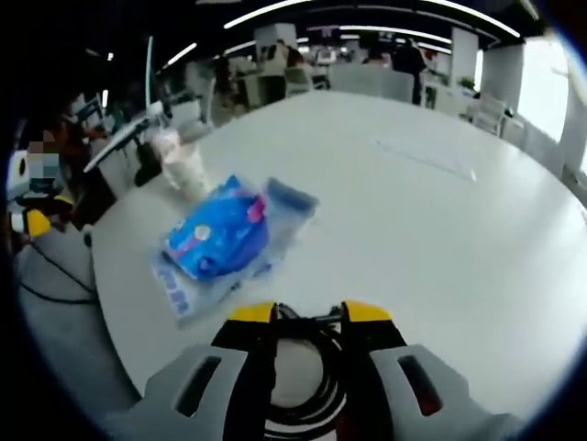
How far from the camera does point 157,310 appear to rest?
0.162 m

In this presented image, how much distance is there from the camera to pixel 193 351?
4.9cm

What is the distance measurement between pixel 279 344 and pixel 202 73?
520.4 cm

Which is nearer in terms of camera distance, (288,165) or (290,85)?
(288,165)

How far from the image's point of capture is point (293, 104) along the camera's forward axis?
705 mm

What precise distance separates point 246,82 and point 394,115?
389.3 cm

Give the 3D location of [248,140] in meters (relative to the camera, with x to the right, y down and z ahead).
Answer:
(-0.140, -0.192, 0.458)

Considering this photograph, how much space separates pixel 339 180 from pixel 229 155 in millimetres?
260

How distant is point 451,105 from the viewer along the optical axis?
187.1 centimetres

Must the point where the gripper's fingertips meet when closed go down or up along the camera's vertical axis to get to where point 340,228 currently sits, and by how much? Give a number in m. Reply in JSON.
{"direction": "up", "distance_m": 0.040}

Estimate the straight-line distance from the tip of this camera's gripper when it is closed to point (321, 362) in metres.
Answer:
0.068

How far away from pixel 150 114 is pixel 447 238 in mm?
494

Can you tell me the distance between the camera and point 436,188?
0.271 meters

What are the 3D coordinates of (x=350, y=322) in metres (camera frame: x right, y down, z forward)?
(0.022, 0.051, 0.080)

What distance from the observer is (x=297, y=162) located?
351 millimetres

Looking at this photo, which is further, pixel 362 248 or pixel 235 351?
pixel 362 248

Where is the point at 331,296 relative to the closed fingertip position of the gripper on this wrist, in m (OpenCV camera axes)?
(0.016, 0.022, 0.046)

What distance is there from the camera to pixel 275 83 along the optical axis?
271.1 cm

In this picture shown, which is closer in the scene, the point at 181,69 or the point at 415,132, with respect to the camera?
the point at 415,132

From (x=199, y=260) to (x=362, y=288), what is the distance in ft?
0.573

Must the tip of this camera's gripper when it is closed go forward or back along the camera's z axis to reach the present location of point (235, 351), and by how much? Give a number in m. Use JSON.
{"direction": "back", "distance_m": 0.074}

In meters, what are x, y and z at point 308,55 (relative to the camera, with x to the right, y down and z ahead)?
(0.104, -2.998, 2.754)

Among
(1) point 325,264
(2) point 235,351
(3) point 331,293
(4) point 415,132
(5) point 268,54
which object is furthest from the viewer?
(5) point 268,54

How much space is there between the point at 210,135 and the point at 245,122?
0.124 meters

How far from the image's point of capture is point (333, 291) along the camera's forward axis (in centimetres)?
17.7

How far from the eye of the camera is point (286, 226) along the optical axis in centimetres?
22.4

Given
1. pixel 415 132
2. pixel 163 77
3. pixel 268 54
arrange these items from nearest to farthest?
pixel 415 132
pixel 268 54
pixel 163 77
